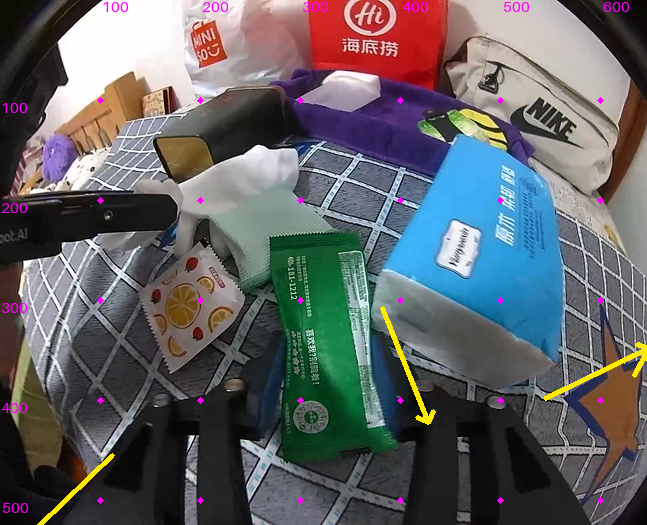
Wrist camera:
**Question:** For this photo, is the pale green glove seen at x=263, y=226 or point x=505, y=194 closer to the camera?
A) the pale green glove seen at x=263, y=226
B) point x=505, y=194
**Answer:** B

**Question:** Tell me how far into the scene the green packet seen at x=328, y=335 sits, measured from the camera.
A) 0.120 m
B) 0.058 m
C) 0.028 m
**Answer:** A

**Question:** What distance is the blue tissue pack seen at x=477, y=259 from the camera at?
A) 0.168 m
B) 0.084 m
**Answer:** B

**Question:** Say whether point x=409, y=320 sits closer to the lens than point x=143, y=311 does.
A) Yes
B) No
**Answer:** A

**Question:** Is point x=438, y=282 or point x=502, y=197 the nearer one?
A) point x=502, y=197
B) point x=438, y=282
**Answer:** B

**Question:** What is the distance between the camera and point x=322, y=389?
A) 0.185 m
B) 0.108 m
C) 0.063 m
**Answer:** B

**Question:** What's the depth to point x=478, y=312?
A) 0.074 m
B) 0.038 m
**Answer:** A

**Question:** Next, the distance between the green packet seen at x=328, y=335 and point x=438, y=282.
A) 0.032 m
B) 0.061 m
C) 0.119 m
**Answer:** B

